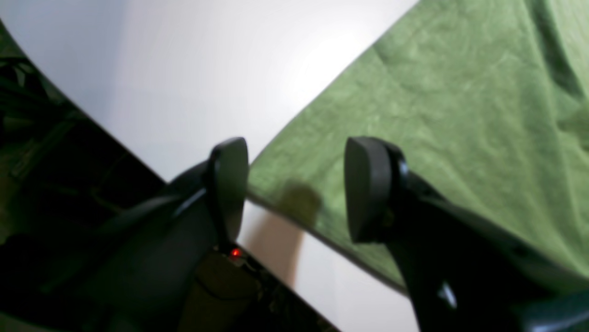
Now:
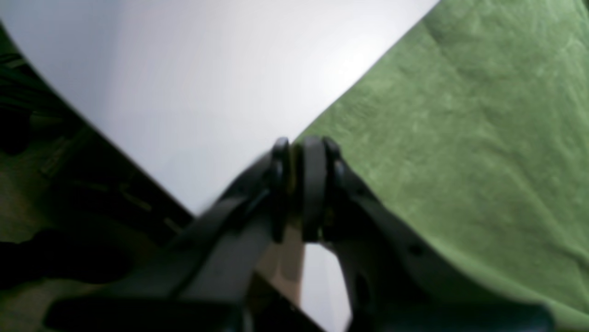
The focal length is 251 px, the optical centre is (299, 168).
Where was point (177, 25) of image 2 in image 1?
[175, 40]
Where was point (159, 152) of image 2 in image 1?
[157, 144]
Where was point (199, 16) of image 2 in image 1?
[194, 33]
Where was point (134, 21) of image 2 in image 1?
[138, 35]
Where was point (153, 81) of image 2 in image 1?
[154, 85]
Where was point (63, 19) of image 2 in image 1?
[76, 30]
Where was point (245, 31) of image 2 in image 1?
[232, 47]
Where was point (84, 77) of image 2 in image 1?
[94, 80]
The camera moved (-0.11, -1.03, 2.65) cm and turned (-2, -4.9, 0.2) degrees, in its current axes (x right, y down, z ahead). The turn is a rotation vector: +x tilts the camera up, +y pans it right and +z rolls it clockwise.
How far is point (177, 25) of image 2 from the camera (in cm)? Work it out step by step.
Match in image 1: (175, 40)
Lens distortion: small
With the camera's turn undone = (175, 40) rotated by (2, 4.9, -0.2) degrees = (198, 34)
Shift in x = 198 - 177 = 21 px
Pixels from centre = 198 - 299 = -101 px
Depth = (focal length * move right - pixels from centre * move ahead) / shift = (251 * (-0.11) - (-101) * 2.65) / 21 = (-27.61 - (-267.65)) / 21 = 240.04 / 21 = 11.4 cm
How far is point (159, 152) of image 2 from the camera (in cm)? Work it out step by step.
Match in image 1: (157, 144)
Lens distortion: small
With the camera's turn undone = (157, 144) rotated by (2, 4.9, -0.2) degrees = (184, 137)
Shift in x = 184 - 159 = 25 px
Pixels from centre = 184 - 299 = -115 px
Depth = (focal length * move right - pixels from centre * move ahead) / shift = (251 * (-0.11) - (-115) * 2.65) / 25 = (-27.61 - (-304.75)) / 25 = 277.14 / 25 = 11.1 cm
